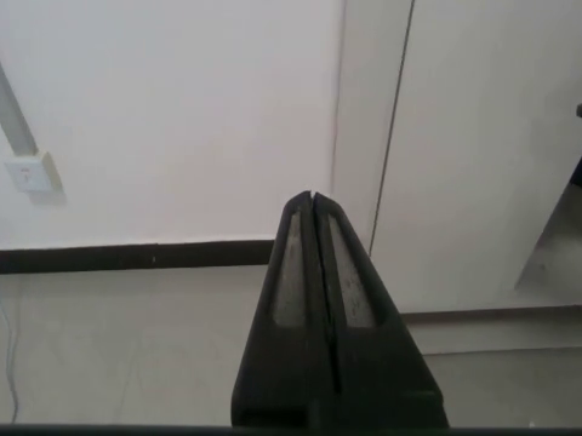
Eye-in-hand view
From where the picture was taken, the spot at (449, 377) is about 64.4 cm away.
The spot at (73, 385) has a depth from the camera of 60.5 cm.
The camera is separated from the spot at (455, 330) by 70.1 cm.
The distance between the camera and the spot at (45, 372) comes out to 61.7 cm.
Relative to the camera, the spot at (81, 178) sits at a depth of 64.9 cm.
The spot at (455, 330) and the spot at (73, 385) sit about 64.8 cm from each other.
